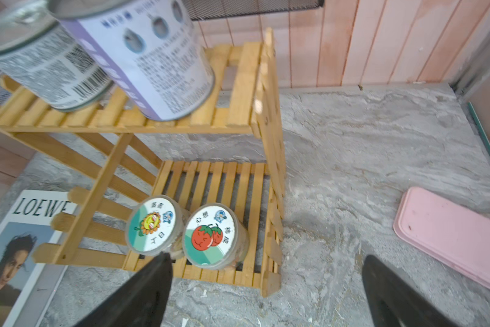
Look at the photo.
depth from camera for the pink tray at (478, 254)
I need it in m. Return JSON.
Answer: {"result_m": 0.307}
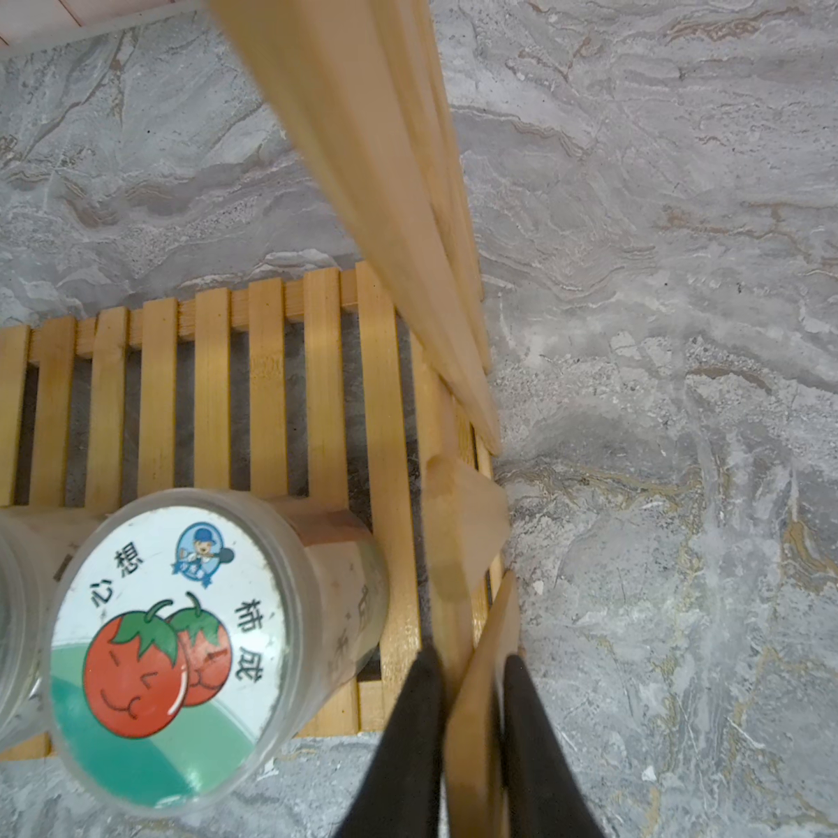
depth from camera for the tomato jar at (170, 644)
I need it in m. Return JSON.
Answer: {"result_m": 0.135}
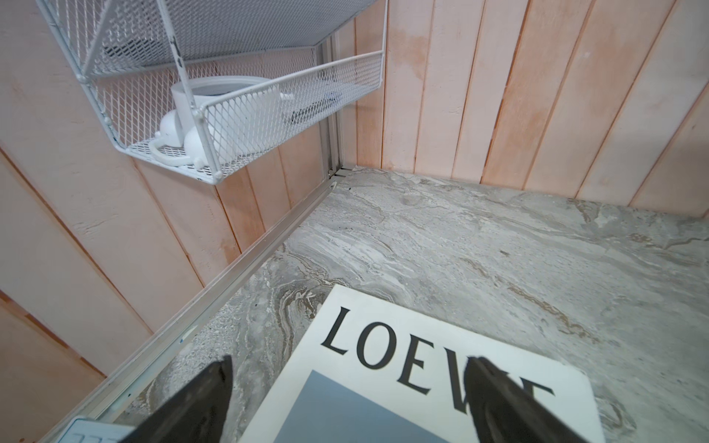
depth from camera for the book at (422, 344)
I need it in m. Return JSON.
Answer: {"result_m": 0.166}
